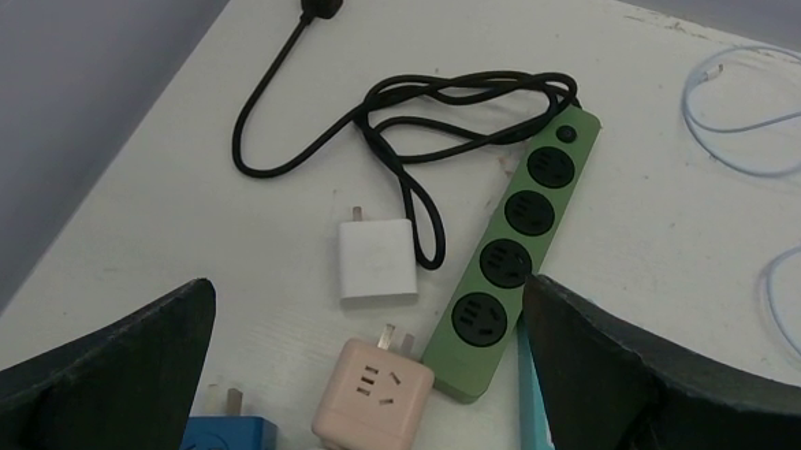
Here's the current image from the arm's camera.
(1) Right or left — which way should the gripper go to line up with the green power strip?
Solution: right
(2) how far and which way, in camera directions (left/right, up/down, forward/back), is the white charger at pixel 377,249 from the green power strip at pixel 470,337? (in m)
Solution: left by 0.061 / up by 0.054 / forward by 0.026
